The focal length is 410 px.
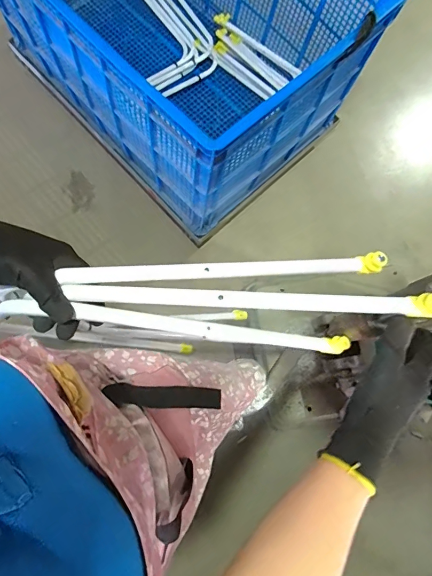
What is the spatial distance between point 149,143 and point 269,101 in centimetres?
38.9

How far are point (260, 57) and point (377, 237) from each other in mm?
799

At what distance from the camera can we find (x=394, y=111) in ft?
6.13

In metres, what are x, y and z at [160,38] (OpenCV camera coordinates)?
(-0.219, -0.969, 1.538)

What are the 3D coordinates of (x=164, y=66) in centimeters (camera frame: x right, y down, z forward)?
(-20.1, -83.4, 150.0)

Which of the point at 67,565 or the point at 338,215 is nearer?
the point at 67,565

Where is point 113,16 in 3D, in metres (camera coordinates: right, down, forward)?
(-0.412, -1.080, 1.562)

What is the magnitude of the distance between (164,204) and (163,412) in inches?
36.98

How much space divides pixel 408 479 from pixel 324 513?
140.4cm

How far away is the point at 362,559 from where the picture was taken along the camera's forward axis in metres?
1.52

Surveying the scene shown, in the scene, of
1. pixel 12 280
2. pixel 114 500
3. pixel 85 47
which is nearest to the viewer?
pixel 114 500

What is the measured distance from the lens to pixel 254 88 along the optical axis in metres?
1.58

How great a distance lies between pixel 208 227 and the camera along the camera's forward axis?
1.39 metres

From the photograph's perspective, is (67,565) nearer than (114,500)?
Yes

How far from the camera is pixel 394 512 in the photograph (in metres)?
1.54

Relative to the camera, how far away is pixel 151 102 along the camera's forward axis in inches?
34.70

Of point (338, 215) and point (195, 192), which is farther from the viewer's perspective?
point (338, 215)

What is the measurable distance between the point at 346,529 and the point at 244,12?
162.8cm

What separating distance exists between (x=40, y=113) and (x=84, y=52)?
0.67m

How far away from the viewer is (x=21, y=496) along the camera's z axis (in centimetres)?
19.1

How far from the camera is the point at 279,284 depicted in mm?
1399

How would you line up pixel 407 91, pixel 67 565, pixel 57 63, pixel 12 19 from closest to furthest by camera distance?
1. pixel 67 565
2. pixel 57 63
3. pixel 12 19
4. pixel 407 91

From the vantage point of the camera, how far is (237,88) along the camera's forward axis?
1557 millimetres
